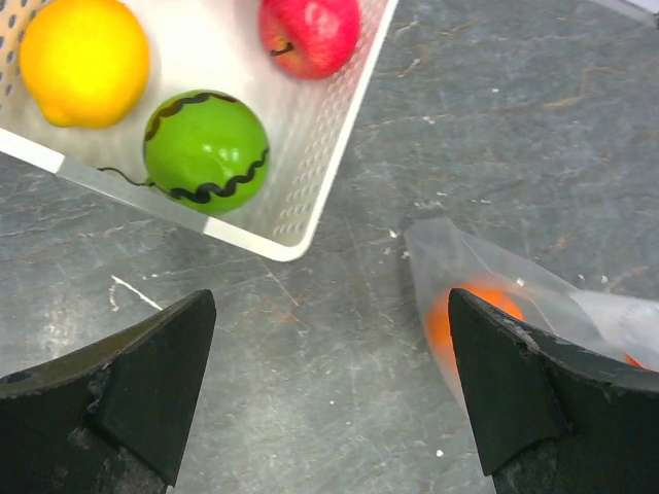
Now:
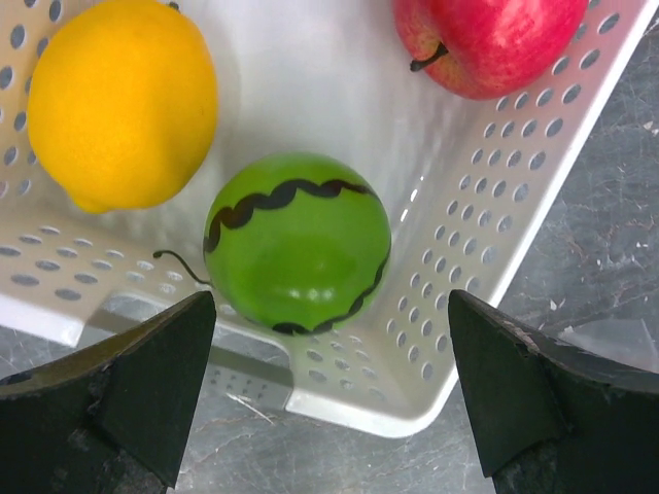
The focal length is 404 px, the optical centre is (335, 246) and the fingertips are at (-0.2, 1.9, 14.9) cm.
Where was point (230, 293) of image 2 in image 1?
[164, 170]
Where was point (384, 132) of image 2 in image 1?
[261, 106]
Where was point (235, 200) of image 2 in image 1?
[170, 103]
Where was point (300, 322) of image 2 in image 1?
[215, 182]
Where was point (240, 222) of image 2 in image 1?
[174, 112]
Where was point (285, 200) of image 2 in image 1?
[203, 99]
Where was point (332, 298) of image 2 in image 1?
[236, 157]
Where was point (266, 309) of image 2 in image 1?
[192, 169]
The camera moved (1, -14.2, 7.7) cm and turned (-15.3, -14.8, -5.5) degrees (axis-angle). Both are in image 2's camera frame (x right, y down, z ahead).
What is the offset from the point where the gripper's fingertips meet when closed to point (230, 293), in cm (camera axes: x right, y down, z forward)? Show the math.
Match in image 1: (164, 170)
Lens distortion: small
With the camera's turn undone = (164, 170) rotated by (15.3, 14.8, 5.5) degrees = (281, 47)
Disparity in y = 47 − 293 = -246 px
Pixels from centre = 47 − 246 = -199 px
Depth = (focal length × move down − pixels from centre × move ahead) / disparity = (404 × (-14.2) − (-199) × 7.7) / (-246) = (-5736.8 − (-1532.3)) / (-246) = -4204.5 / (-246) = 17.1 cm
Right of the camera = (x − centre x) × depth / focal length = (230 − 335) × 17.1 / 404 = -4.4 cm
Down from the camera = (y − centre y) × depth / focal length = (293 − 246) × 17.1 / 404 = 2.0 cm
Offset = (right, down, depth) − fingertips = (-4.4, 2.0, 17.1) − (-0.2, 1.9, 14.9) = (-4.2, 0.1, 2.2) cm
Is that point where the fingertips would close? maybe
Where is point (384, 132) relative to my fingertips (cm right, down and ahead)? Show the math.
Match in image 1: (261, 106)
Lens distortion: small
With the camera's turn undone = (261, 106) rotated by (15.3, 14.8, 5.5) degrees = (385, -31)
Disparity in y = -31 − 132 = -163 px
Pixels from centre = -31 − 246 = -277 px
Depth = (focal length × move down − pixels from centre × move ahead) / disparity = (404 × (-14.2) − (-277) × 7.7) / (-163) = (-5736.8 − (-2132.9)) / (-163) = -3603.9 / (-163) = 22.1 cm
Right of the camera = (x − centre x) × depth / focal length = (384 − 335) × 22.1 / 404 = 2.7 cm
Down from the camera = (y − centre y) × depth / focal length = (132 − 246) × 22.1 / 404 = -6.2 cm
Offset = (right, down, depth) − fingertips = (2.7, -6.2, 22.1) − (-0.2, 1.9, 14.9) = (2.9, -8.1, 7.2) cm
Is that point where the fingertips would close? no
